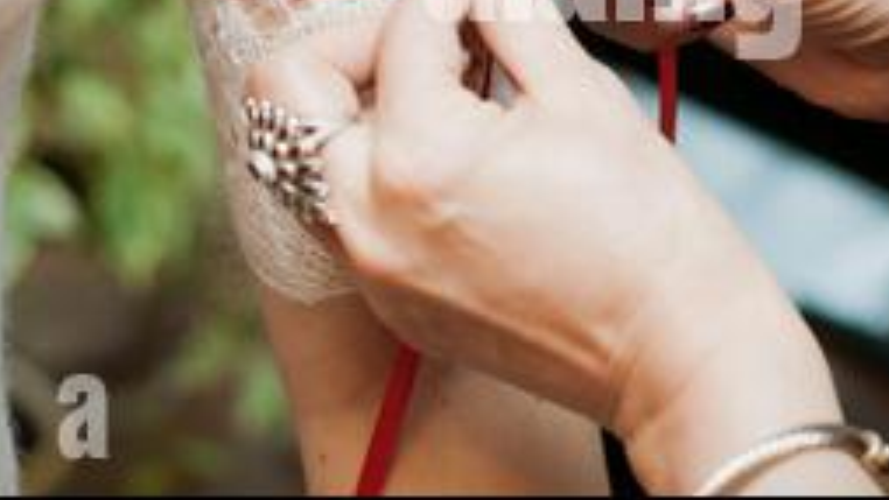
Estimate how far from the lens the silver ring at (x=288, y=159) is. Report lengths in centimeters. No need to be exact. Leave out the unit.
68
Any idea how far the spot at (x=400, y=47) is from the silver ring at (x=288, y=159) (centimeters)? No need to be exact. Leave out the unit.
4
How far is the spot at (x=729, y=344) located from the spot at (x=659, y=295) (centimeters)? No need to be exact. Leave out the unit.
2
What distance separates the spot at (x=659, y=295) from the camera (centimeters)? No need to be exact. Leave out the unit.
66
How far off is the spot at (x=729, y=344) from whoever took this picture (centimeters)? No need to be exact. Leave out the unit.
66
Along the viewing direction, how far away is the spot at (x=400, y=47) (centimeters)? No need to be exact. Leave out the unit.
67
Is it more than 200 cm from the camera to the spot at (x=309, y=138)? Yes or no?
No.
